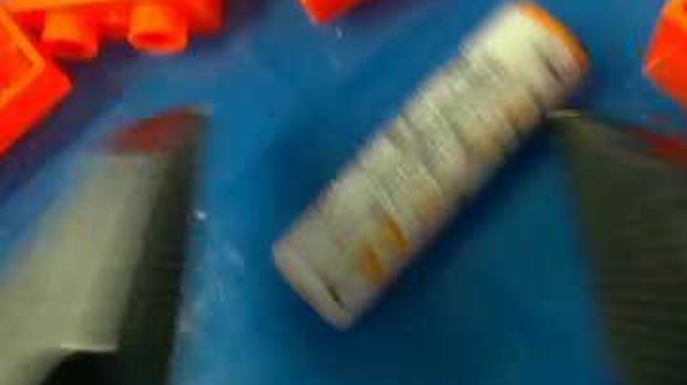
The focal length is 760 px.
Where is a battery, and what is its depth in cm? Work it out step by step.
Position in the image: (518, 67)
Opposite edges: (301, 294), (558, 22)
Apparent span = √((558 - 301)² + (294 - 22)²) = 374 px
True span ≈ 5.2 cm
Depth = focal length · true span / apparent span = 760 · 5.2 / 374 = 10.6 cm
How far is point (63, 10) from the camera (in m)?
0.125
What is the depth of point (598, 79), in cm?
11.2
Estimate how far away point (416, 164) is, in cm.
10.2
